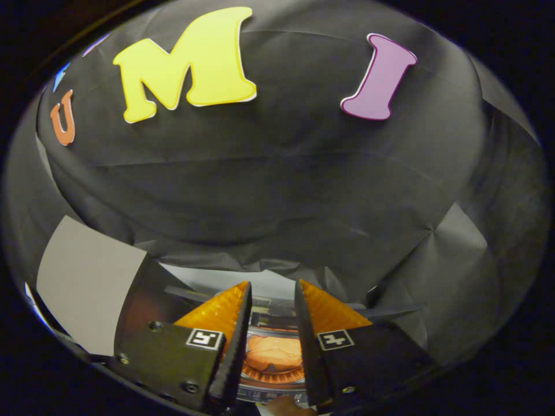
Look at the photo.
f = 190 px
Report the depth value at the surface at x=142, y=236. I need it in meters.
0.900 meters.
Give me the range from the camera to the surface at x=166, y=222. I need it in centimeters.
72.8 centimeters.
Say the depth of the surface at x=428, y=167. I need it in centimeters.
36.8 centimeters.
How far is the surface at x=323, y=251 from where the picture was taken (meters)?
0.827 meters.
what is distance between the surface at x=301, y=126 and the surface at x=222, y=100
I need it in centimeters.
18.1 centimeters.
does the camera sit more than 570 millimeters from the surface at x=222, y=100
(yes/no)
No.
